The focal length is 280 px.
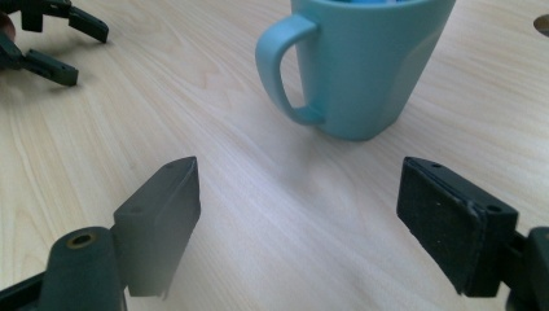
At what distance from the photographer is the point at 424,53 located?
153mm

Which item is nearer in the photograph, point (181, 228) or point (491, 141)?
point (181, 228)

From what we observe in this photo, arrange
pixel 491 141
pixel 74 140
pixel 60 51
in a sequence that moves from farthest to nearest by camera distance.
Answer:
pixel 60 51, pixel 74 140, pixel 491 141

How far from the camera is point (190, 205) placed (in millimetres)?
89

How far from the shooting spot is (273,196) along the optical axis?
0.608 ft

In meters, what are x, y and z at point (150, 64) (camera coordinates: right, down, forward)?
(-0.130, -0.096, 0.295)

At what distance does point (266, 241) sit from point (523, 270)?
0.411 ft

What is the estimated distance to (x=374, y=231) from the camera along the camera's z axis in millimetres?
164

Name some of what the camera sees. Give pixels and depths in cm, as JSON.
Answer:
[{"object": "mug", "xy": [363, 65], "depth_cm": 14.4}]

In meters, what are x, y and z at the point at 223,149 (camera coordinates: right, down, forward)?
(-0.038, -0.004, 0.214)

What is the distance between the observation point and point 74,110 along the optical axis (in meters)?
0.264

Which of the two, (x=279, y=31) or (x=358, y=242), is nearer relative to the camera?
(x=279, y=31)

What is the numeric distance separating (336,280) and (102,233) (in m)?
0.125

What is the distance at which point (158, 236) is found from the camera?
0.066m

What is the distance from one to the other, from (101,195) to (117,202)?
1.6 centimetres

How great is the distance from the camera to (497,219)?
6.3cm

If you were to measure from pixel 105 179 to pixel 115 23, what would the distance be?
254 millimetres

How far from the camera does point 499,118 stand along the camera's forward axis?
20.2 centimetres
